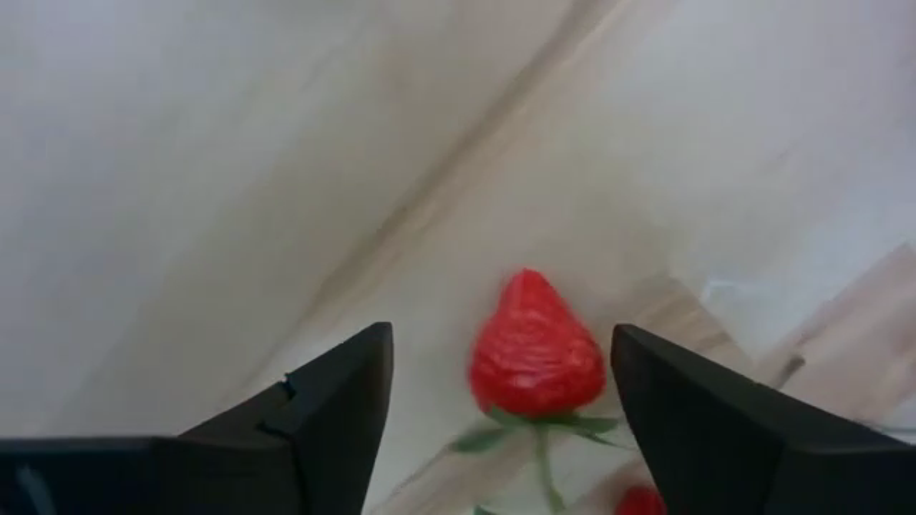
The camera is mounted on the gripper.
The distance from the fingertips to the strawberry seen at (537,351) is 1.2 centimeters.
